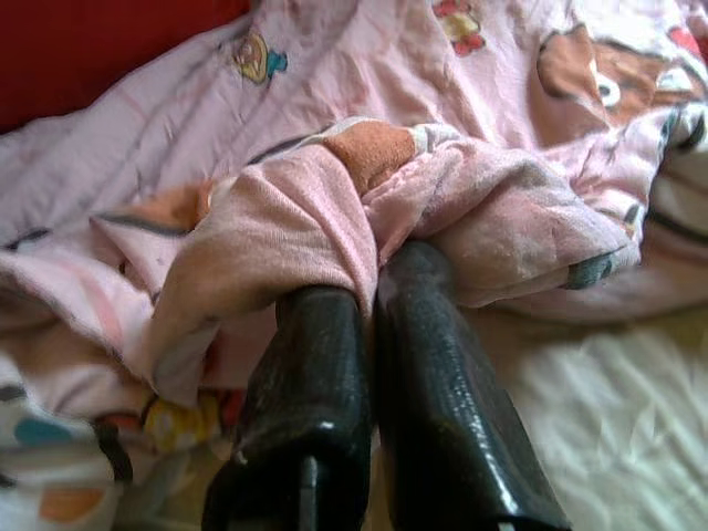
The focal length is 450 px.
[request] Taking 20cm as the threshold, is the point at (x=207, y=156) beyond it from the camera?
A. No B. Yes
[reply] B. Yes
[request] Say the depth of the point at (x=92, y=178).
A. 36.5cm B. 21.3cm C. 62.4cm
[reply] A. 36.5cm
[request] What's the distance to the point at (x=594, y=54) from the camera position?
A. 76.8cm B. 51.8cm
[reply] B. 51.8cm
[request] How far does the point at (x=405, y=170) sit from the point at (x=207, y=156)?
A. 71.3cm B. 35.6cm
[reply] B. 35.6cm
